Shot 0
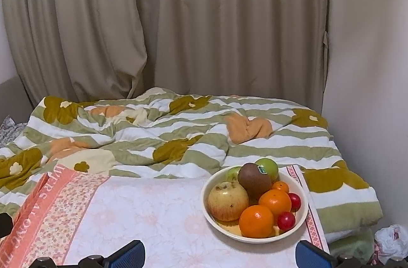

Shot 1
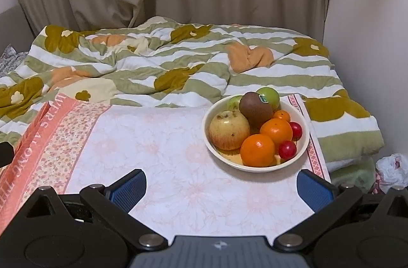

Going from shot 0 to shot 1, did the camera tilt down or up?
down
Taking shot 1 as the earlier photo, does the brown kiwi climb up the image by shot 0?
no
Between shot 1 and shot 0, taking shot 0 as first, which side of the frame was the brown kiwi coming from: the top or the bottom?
the bottom
